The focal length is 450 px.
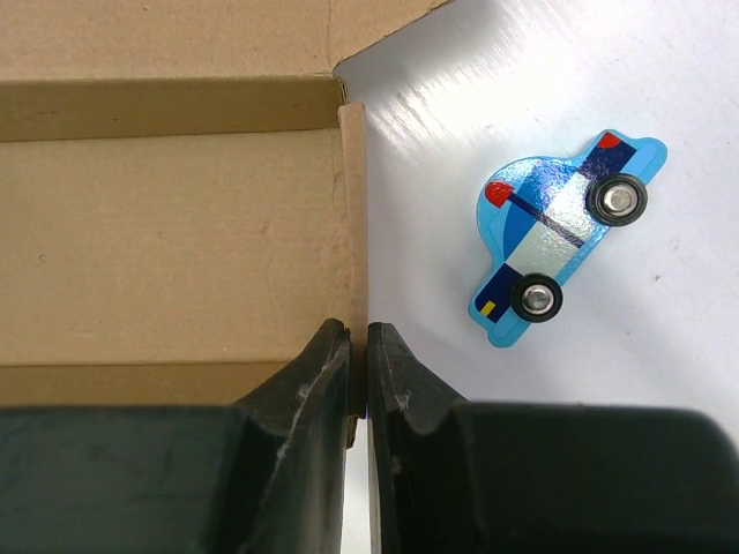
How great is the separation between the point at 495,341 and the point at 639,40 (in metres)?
0.109

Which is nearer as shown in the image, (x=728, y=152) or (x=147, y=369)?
(x=728, y=152)

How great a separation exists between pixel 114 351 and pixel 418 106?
155 mm

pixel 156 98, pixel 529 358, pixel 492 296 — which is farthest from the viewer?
pixel 529 358

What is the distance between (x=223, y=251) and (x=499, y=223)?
0.340 feet

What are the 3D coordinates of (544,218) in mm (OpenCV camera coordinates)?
(58, -18, 146)

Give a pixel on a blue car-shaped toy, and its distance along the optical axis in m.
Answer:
(565,238), 0.146 m

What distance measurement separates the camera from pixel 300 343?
18.2cm

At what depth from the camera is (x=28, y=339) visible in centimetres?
18.6

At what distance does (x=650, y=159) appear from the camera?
136 millimetres

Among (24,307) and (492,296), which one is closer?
(492,296)

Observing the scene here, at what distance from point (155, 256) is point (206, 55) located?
0.294ft

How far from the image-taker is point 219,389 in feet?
0.549

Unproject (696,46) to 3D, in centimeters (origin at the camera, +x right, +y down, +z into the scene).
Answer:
(10.6, -7.3, 14.4)

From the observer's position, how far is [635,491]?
0.030 meters

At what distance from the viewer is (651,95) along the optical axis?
14.9 centimetres

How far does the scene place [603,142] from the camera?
0.139 m

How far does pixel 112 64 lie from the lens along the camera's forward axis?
0.397 feet
